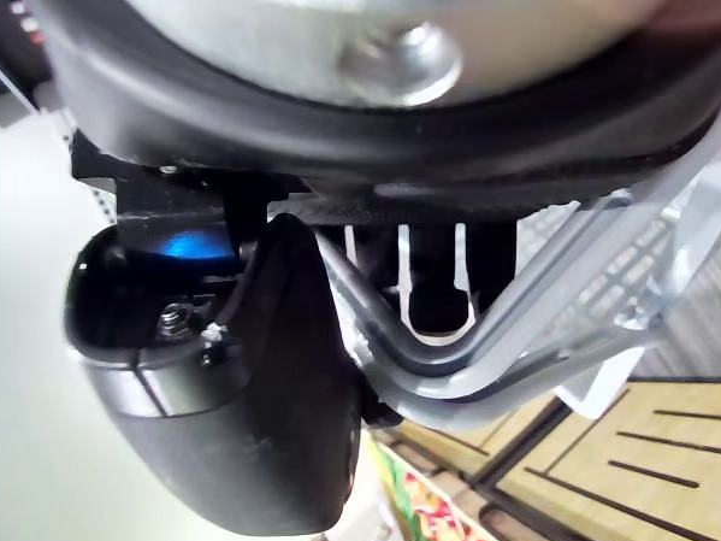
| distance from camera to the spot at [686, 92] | 4.8 cm |
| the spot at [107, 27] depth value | 4.1 cm |
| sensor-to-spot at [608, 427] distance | 80.0 cm |
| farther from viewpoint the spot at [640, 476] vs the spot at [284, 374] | The spot at [640, 476] |
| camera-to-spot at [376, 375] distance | 10.0 cm |
